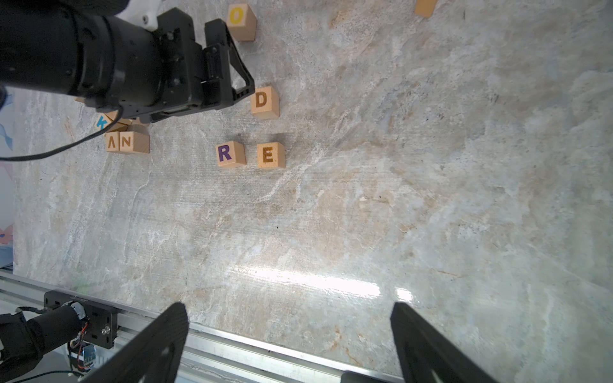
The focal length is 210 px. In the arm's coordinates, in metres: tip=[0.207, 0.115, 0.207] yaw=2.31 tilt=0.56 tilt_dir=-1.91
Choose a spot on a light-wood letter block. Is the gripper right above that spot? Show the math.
Light-wood letter block: pixel (230, 150)
Going straight down, the gripper lands at: (336, 236)
Gap right in the picture ≈ -0.139 m
Gap up in the picture ≈ 0.105 m
Picture right, in the arm's axes = (cos(yaw), sin(yaw)) = (cos(2.31), sin(2.31)) = (-0.674, 0.739)
Picture up, in the arm's axes = (-sin(yaw), cos(yaw)) = (-0.739, -0.674)
Move = gap right · picture right + gap up · picture up = -0.139 · (-0.674, 0.739) + 0.105 · (-0.739, -0.674) = (0.016, -0.173) m
New position = tip + move = (0.207, 0.115) + (0.016, -0.173) = (0.223, -0.058) m
Length of the move = √(0.016² + (-0.173)²) = 0.174 m
Lined up (within 0.02 m)? 0.174 ≥ 0.02, so no
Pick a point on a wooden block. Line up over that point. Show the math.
Wooden block: pixel (271, 152)
Going straight down, the gripper lands at: (336, 236)
Gap right in the picture ≈ -0.080 m
Gap up in the picture ≈ 0.101 m
Picture right, in the arm's axes = (cos(yaw), sin(yaw)) = (cos(2.31), sin(2.31)) = (-0.674, 0.739)
Picture up, in the arm's axes = (-sin(yaw), cos(yaw)) = (-0.739, -0.674)
Move = gap right · picture right + gap up · picture up = -0.080 · (-0.674, 0.739) + 0.101 · (-0.739, -0.674) = (-0.021, -0.127) m
New position = tip + move = (0.207, 0.115) + (-0.021, -0.127) = (0.186, -0.012) m
Length of the move = √((-0.021)² + (-0.127)²) = 0.129 m
Already lined up (within 0.02 m)? 0.129 ≥ 0.02, so no
